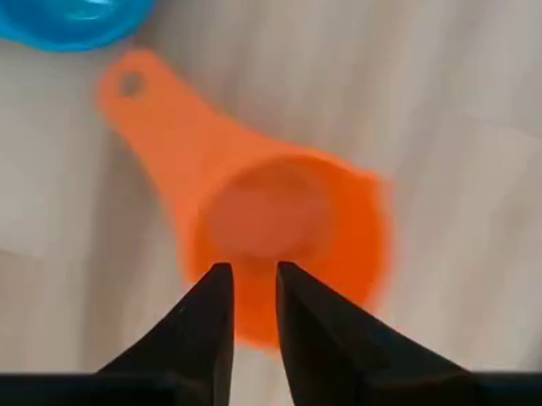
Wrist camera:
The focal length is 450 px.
**Which way, and how far, should the hand shift sideways to be centered on the blue cup located at (62,2), in cm? Positive means right.**
-7.1

**Which side of the fingers is the orange measuring cup located at (269,205) on, and how far over, in cm? Count right as positive.**
1.6

**How far ahead along the tool axis is the orange measuring cup located at (269,205) from the TCP, in cm?**
11.4

**would 5.3 cm of forward travel leave the gripper short of the blue cup located at (62,2)
Write 1 for yes and 0 for no.**
1

**How far is the blue cup located at (62,2) displaced vertically from the end effector's aim, in the end effector frame, in cm? Positive means up.**
6.8

